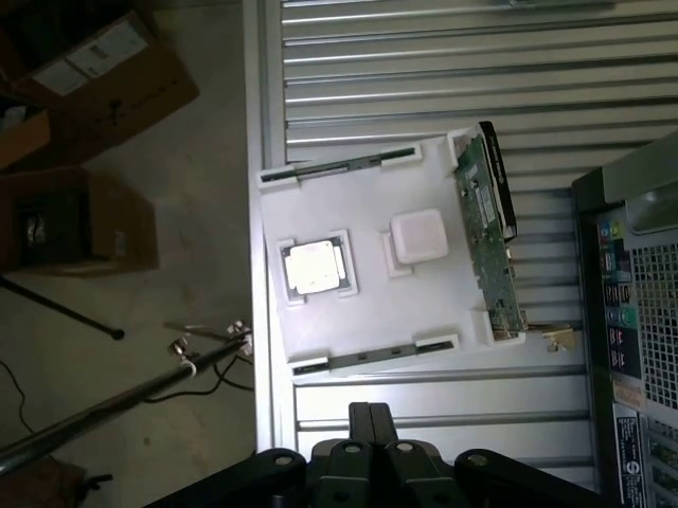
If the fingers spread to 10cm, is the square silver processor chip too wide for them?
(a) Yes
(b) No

b

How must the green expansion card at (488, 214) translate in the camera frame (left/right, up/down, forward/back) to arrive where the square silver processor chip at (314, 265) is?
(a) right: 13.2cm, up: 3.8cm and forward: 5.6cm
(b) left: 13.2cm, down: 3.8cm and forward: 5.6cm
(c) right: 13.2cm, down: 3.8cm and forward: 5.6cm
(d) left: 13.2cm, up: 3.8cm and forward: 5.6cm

b

